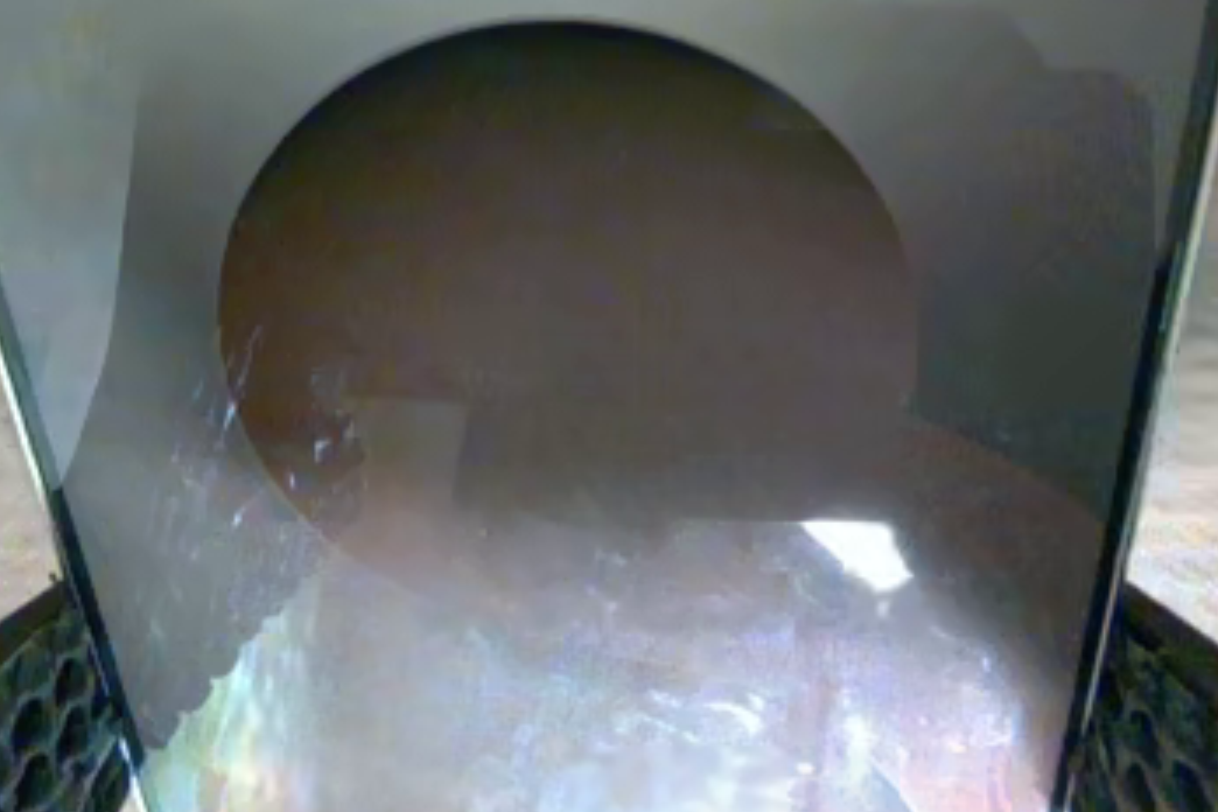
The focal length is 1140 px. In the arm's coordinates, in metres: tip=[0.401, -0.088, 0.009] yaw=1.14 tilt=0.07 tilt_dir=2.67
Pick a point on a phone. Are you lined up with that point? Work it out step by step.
Phone: pixel (568, 8)
Where the gripper would land: (561, 658)
Error right in the picture ≈ 0.000 m
Error up in the picture ≈ 0.055 m
Picture right, in the arm's axes = (cos(yaw), sin(yaw)) = (cos(1.14), sin(1.14)) = (0.418, 0.909)
Picture up, in the arm's axes = (-sin(yaw), cos(yaw)) = (-0.909, 0.418)
Move = error right × picture right + error up × picture up = 0.000 × (0.418, 0.909) + 0.055 × (-0.909, 0.418) = (-0.050, 0.023) m
Goal = tip + move = (0.401, -0.088) + (-0.050, 0.023) = (0.351, -0.065) m
Length of the move = √((-0.050)² + 0.023²) = 0.055 m
Lined up (within 0.02 m)? 0.055 ≥ 0.02, so no
